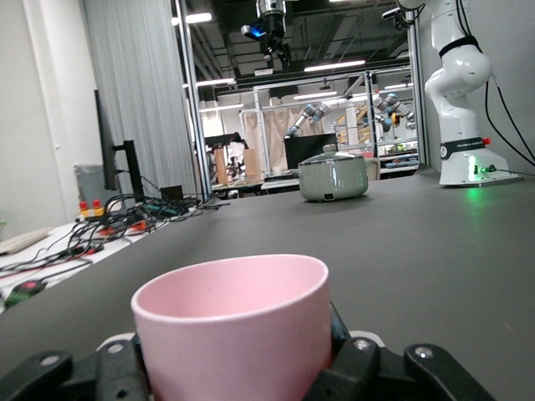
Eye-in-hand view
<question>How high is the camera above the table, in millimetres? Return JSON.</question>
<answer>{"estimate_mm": 144}</answer>
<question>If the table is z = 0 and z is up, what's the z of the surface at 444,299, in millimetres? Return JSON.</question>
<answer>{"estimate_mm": 0}</answer>
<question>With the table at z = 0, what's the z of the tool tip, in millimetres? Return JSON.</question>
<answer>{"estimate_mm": 66}</answer>
